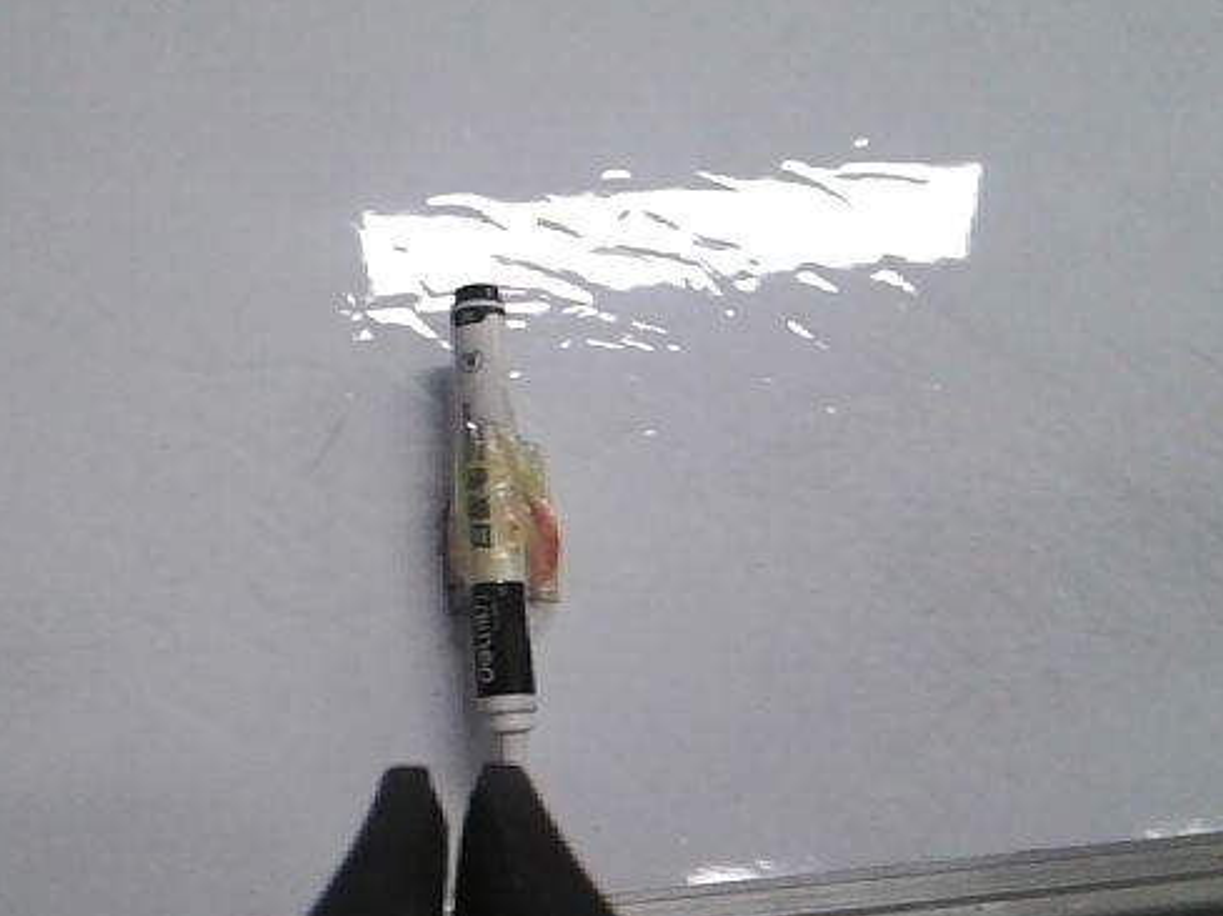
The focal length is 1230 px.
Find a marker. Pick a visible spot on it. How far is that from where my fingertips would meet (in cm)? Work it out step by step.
Where the fingertips would meet: at (447, 853), depth ≈ 11.6 cm
Marker: at (491, 459), depth ≈ 31.3 cm
Forward = object depth − fingertip depth = 31.3 − 11.6 = 19.7 cm
Right of the fingertips ≈ 1.0 cm
Down from the fingertips ≈ -4.4 cm
Straight-line distance = √(forward² + right² + down²) = √(19.7² + 1.0² + (-4.4)²) = 20.2 cm
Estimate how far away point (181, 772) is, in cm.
30.9
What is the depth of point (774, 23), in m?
0.386
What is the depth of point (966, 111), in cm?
38.4
